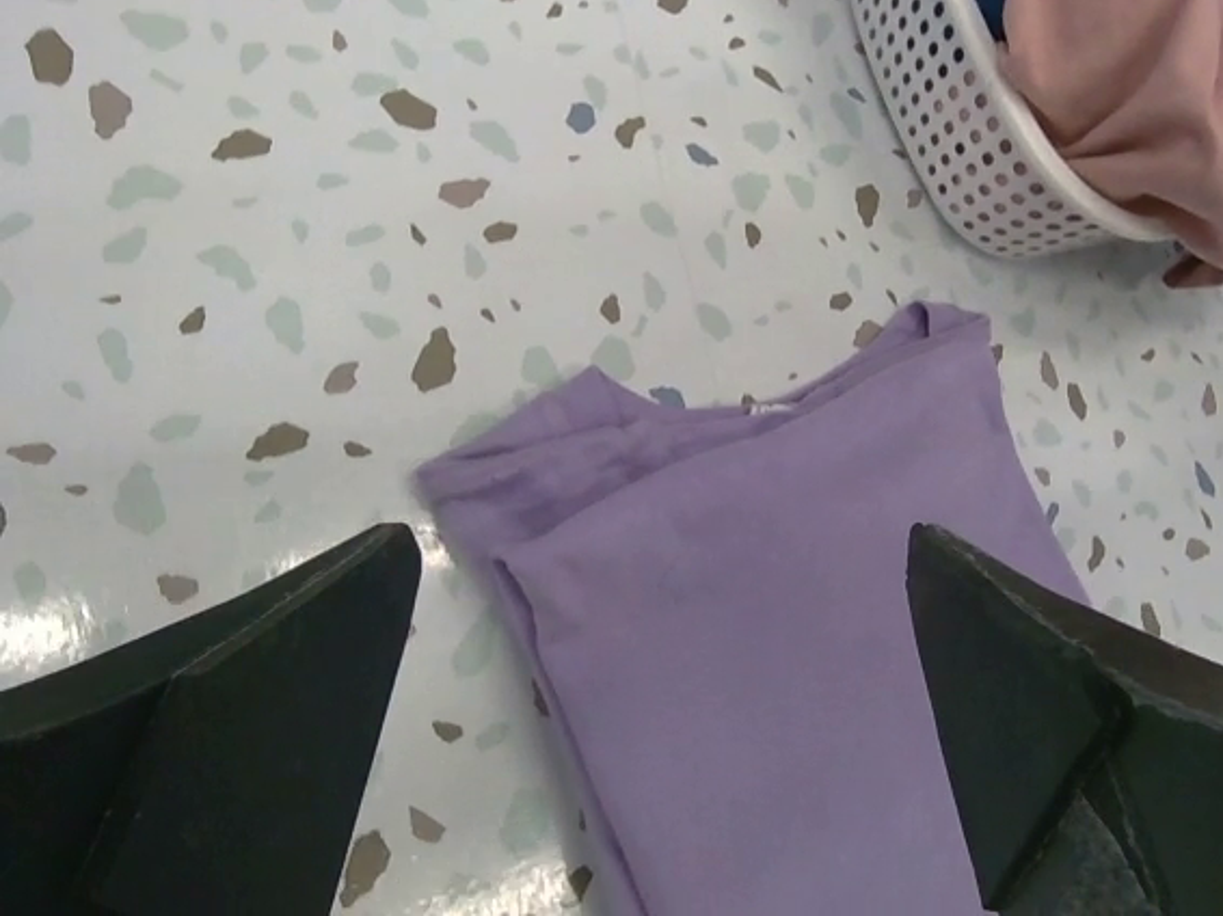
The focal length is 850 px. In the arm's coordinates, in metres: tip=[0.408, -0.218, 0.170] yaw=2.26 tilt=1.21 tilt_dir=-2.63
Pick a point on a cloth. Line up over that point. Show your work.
Cloth: pixel (699, 569)
Where the gripper would land: (480, 614)
Gap right in the picture ~ 0.073 m
Gap up in the picture ~ 0.016 m
Picture right, in the arm's axes = (cos(yaw), sin(yaw)) = (cos(2.26), sin(2.26)) = (-0.636, 0.772)
Picture up, in the arm's axes = (-sin(yaw), cos(yaw)) = (-0.772, -0.636)
Move = gap right * picture right + gap up * picture up = 0.073 * (-0.636, 0.772) + 0.016 * (-0.772, -0.636) = (-0.059, 0.046) m
New position = tip + move = (0.408, -0.218) + (-0.059, 0.046) = (0.349, -0.172) m
Distance to move = sqrt((-0.059)**2 + 0.046**2) = 0.075 m
Lined up to begin with (within 0.02 m)? 0.075 >= 0.02, so no
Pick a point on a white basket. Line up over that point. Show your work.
White basket: pixel (1001, 186)
Where the gripper would land: (480, 614)
Gap right in the picture ~ 0.211 m
Gap up in the picture ~ 0.195 m
Picture right, in the arm's axes = (cos(yaw), sin(yaw)) = (cos(2.26), sin(2.26)) = (-0.636, 0.772)
Picture up, in the arm's axes = (-sin(yaw), cos(yaw)) = (-0.772, -0.636)
Move = gap right * picture right + gap up * picture up = 0.211 * (-0.636, 0.772) + 0.195 * (-0.772, -0.636) = (-0.285, 0.039) m
New position = tip + move = (0.408, -0.218) + (-0.285, 0.039) = (0.123, -0.179) m
Distance to move = sqrt((-0.285)**2 + 0.039**2) = 0.288 m
Lined up to begin with (within 0.02 m)? 0.288 >= 0.02, so no
